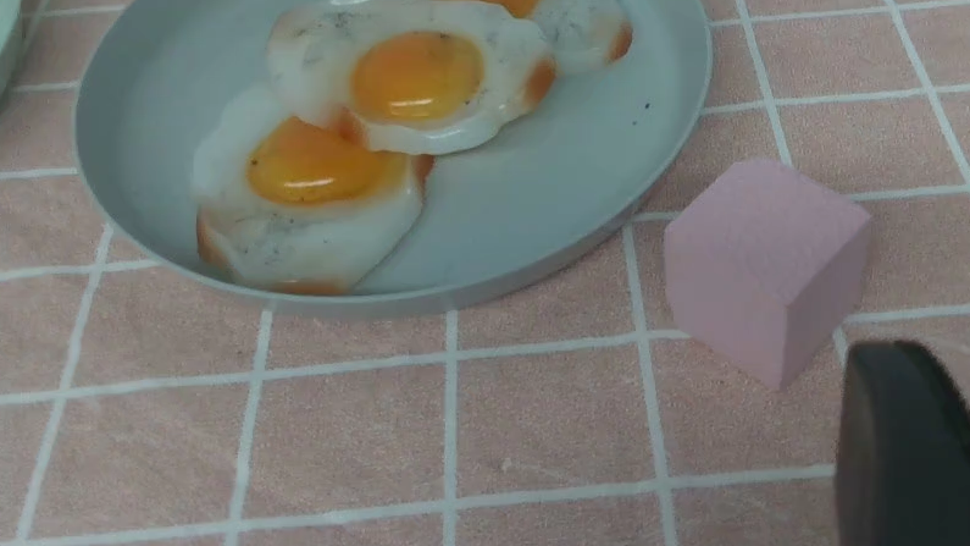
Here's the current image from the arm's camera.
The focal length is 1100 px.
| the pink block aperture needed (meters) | 0.047 |
